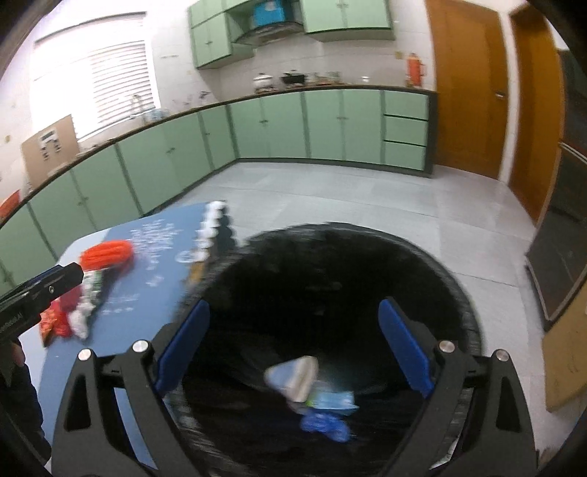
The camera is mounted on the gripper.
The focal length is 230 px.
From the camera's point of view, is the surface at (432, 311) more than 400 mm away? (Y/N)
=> N
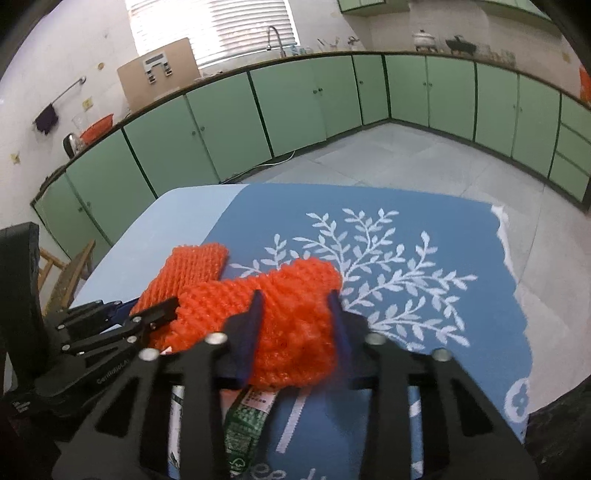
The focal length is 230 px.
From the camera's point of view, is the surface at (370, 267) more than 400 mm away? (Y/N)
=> N
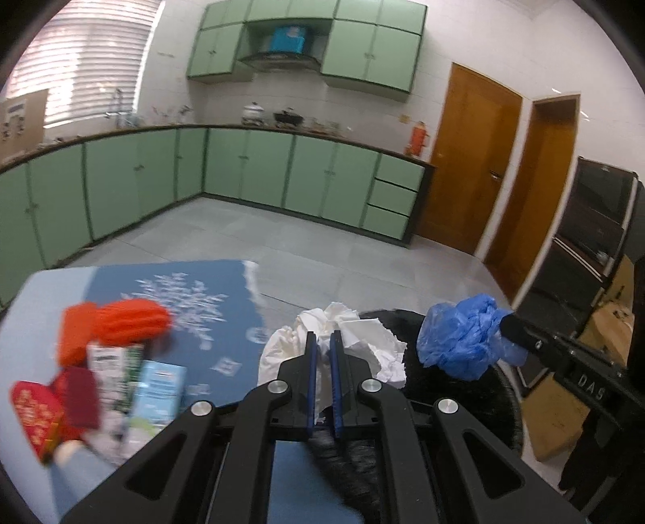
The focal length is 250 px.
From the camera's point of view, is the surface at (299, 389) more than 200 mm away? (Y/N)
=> N
